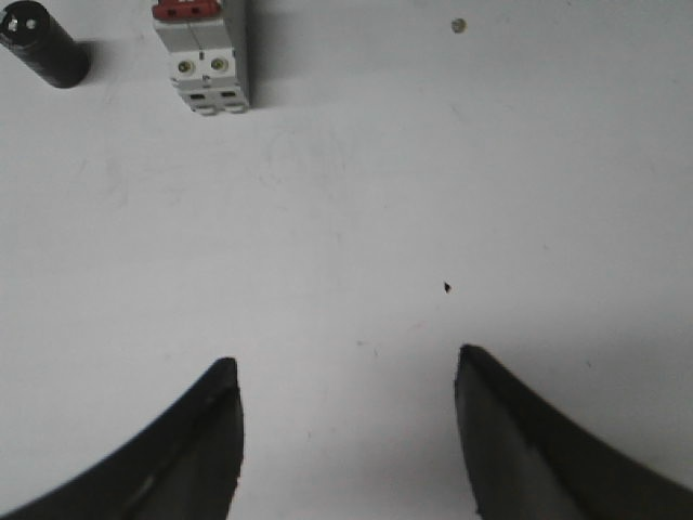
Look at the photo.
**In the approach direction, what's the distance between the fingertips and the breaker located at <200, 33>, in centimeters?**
19.7 cm

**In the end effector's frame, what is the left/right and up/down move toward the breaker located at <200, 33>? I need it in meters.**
left: 0.077 m; up: 0.077 m

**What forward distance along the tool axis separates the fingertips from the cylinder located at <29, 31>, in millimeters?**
212 mm

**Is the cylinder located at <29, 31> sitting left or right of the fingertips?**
left

